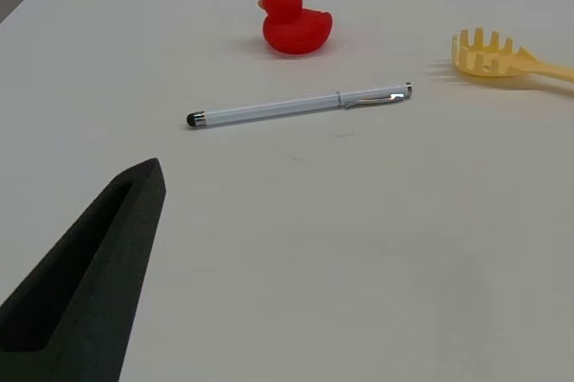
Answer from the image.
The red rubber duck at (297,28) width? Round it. 3cm
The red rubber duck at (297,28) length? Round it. 5cm
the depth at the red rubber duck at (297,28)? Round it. 39cm
